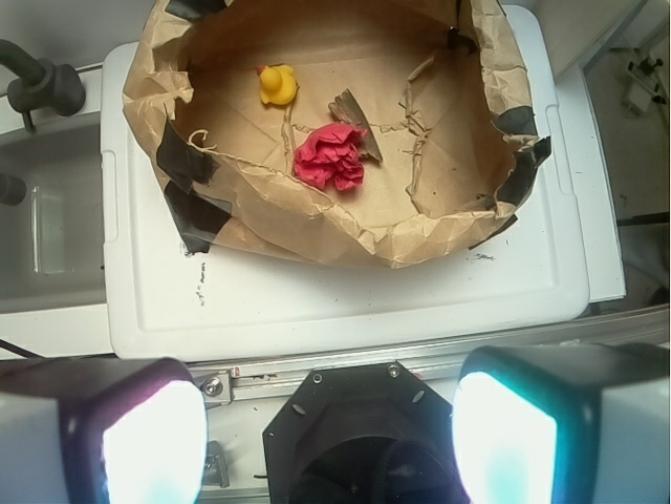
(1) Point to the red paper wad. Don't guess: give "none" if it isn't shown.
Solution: (330,156)
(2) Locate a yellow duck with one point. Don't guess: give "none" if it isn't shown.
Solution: (276,85)
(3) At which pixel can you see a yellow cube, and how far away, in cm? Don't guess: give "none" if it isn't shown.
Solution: none
